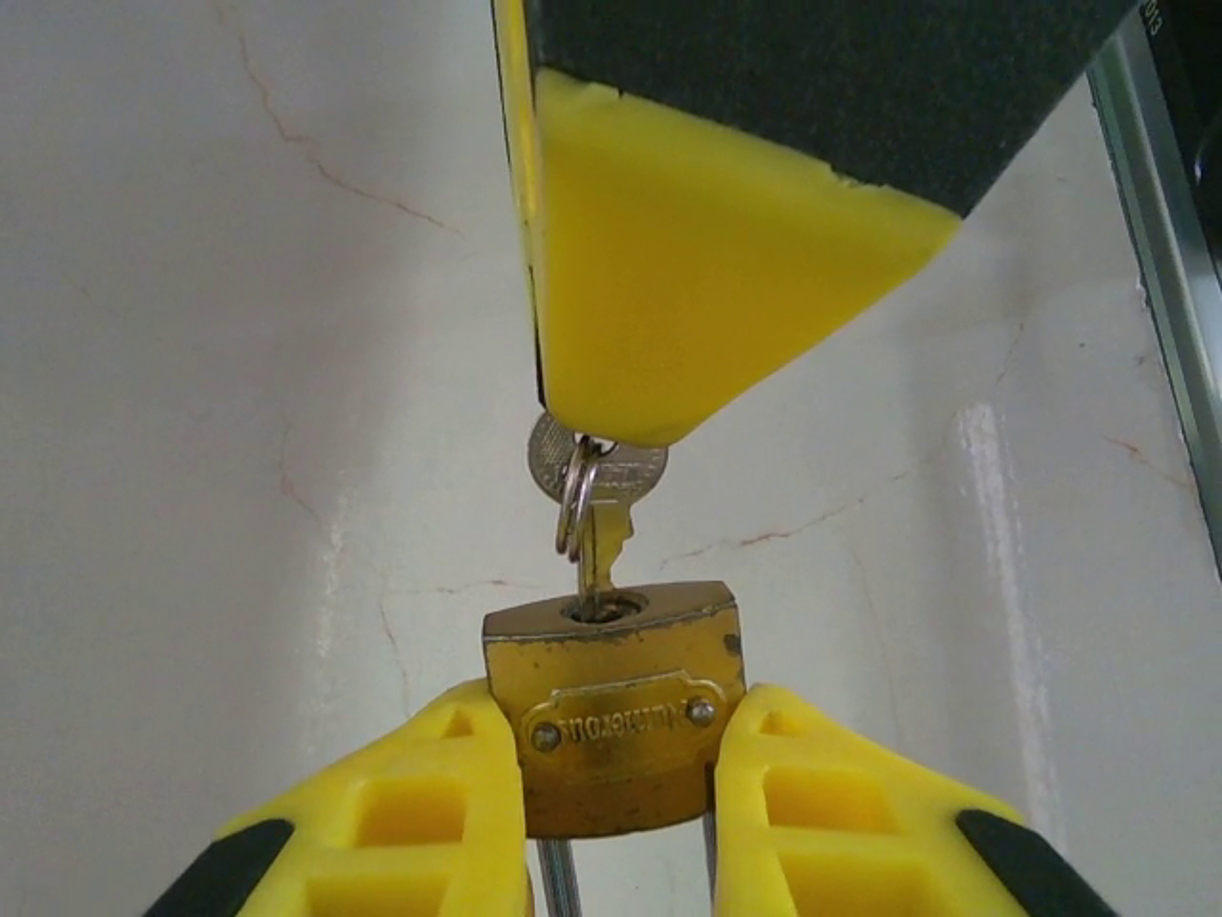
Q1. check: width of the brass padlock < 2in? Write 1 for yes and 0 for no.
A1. 1

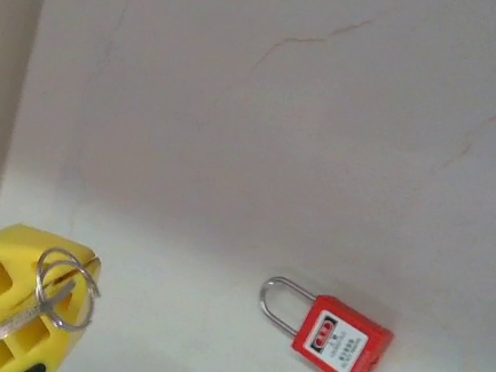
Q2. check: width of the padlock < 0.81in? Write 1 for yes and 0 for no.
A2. 0

